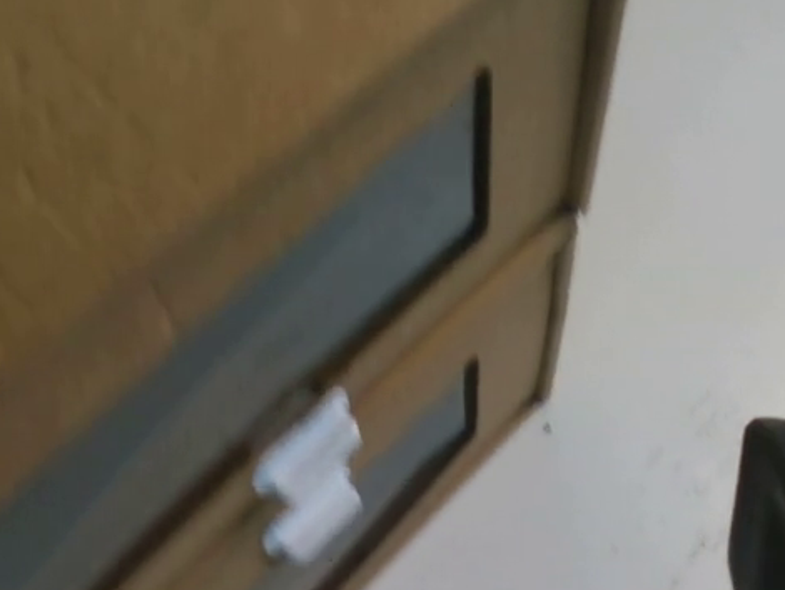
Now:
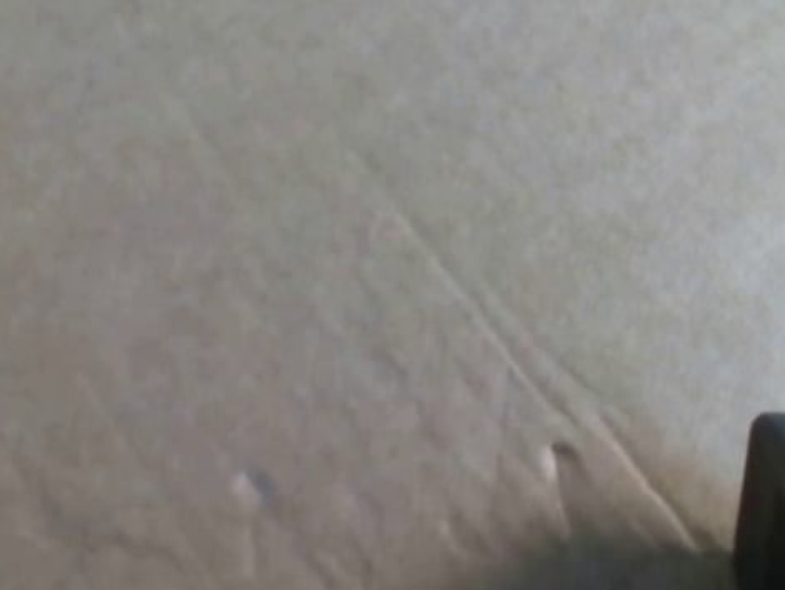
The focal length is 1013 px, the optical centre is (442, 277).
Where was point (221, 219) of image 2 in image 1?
out of view
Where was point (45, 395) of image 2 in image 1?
out of view
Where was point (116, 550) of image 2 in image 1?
out of view
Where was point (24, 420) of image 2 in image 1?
out of view
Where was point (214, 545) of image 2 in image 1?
out of view
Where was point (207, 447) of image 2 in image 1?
out of view
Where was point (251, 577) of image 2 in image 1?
out of view
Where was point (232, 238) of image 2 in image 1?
out of view
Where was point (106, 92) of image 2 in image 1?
out of view
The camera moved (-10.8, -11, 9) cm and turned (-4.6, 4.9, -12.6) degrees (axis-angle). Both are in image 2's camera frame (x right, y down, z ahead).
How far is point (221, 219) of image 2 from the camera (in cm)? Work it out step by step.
In image 1: out of view, so can't triangulate
Depth by eye ≈ 10.9 cm
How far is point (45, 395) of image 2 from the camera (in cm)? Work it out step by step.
In image 1: out of view, so can't triangulate
Depth by eye ≈ 9.7 cm
